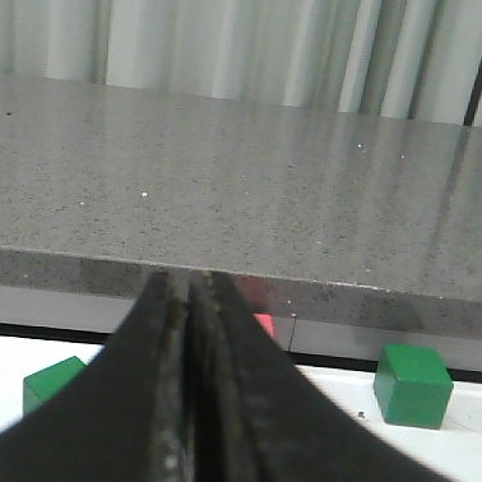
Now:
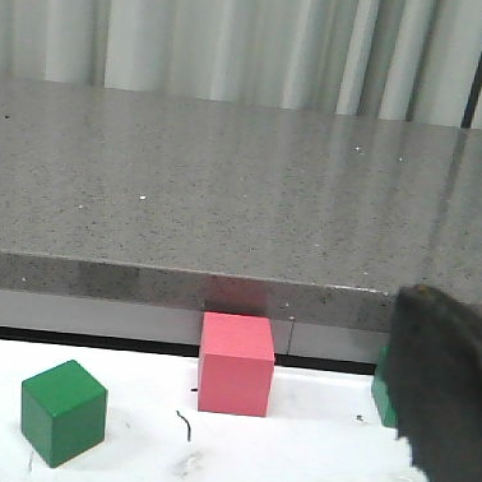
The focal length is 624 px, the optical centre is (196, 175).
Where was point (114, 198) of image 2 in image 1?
[115, 195]
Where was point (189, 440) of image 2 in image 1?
hidden
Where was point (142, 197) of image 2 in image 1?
[143, 194]
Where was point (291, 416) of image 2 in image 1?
hidden
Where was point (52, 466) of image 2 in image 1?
hidden
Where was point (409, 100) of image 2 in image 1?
[411, 98]
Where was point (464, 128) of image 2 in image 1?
[466, 126]
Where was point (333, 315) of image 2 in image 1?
[335, 312]
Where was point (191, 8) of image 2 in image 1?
[193, 6]
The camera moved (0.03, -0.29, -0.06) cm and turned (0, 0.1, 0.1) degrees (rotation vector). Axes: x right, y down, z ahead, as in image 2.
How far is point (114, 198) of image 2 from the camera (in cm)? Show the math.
In image 1: (115, 195)
Lens distortion: small
Without the rotation = (115, 195) rotated by (0, -0.1, -0.1) degrees = (114, 195)
Disparity in y = 195 − 198 = -3 px, too small to triangulate
Depth by eye ≈ 69.6 cm
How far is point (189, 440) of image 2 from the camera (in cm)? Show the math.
In image 1: hidden, so can't triangulate
Depth by eye ≈ 50.6 cm
